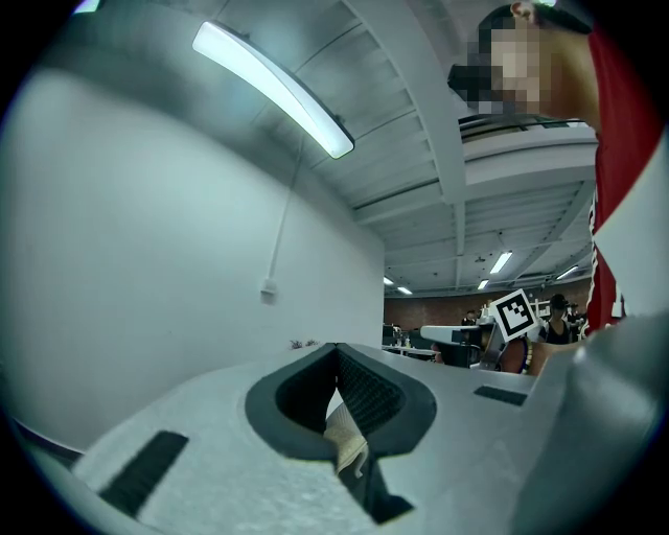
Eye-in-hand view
Depth ordering question: the spot at (427, 239) in front of the spot at (332, 292) relative to the camera? Return a boolean. -> False
what's the real distance the spot at (407, 279) to the spot at (343, 288)
Answer in a sentence. -> Going straight from the spot at (407, 279) to the spot at (343, 288) covers 3.91 m.
What's the distance to the spot at (343, 288) from the camera position? Answer in a sentence. -> Looking through the camera, the spot at (343, 288) is about 1.72 m away.
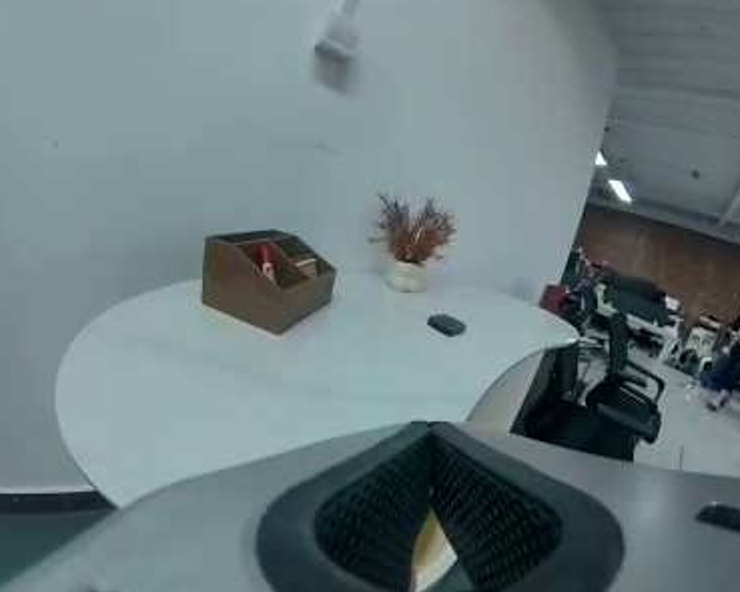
Depth ordering question: the spot at (634, 165) in front of the spot at (299, 127) relative to the camera? Return a boolean. -> False
what's the real distance the spot at (556, 281) to the spot at (634, 165)
Answer in a sentence. -> Going straight from the spot at (556, 281) to the spot at (634, 165) covers 3.31 m.
What's the distance to the spot at (440, 149) from the camera position? Answer in a sentence. -> Looking through the camera, the spot at (440, 149) is about 0.91 m away.
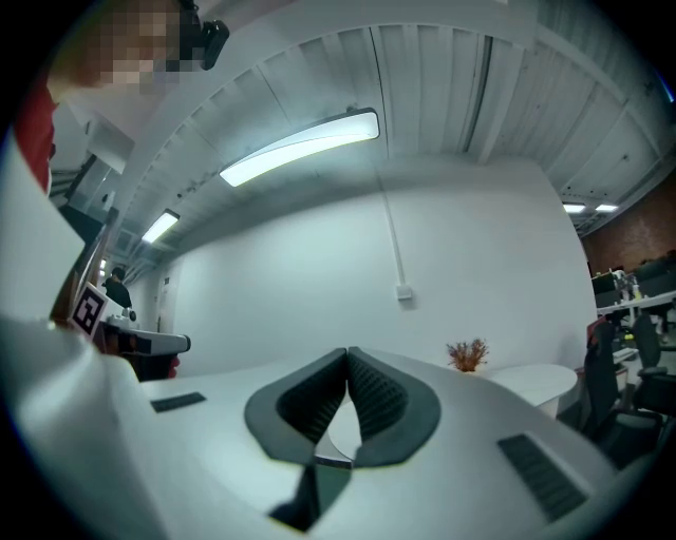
Depth ordering question: the spot at (294, 198) in front of the spot at (321, 239) relative to the camera? Return a boolean. -> False
what's the real distance the spot at (318, 327) to the spot at (294, 198)
Answer in a sentence. -> Going straight from the spot at (318, 327) to the spot at (294, 198) covers 1.26 m.
What's the distance to the spot at (353, 150) from the camera position? Answer in a sentence. -> Looking through the camera, the spot at (353, 150) is about 1.29 m away.
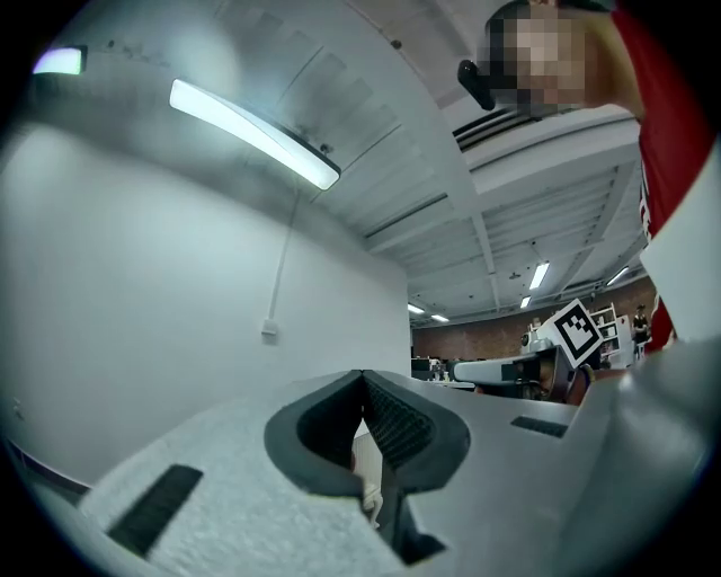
Depth ordering question: the spot at (408, 223) in front of the spot at (409, 165) relative to the camera? Return a boolean. -> False
what's the real distance the spot at (314, 161) to the spot at (272, 254)
Answer in a sentence. -> Going straight from the spot at (314, 161) to the spot at (272, 254) covers 0.73 m.
What's the distance to the spot at (314, 161) from the camera position? Answer in a sentence. -> Looking through the camera, the spot at (314, 161) is about 0.89 m away.
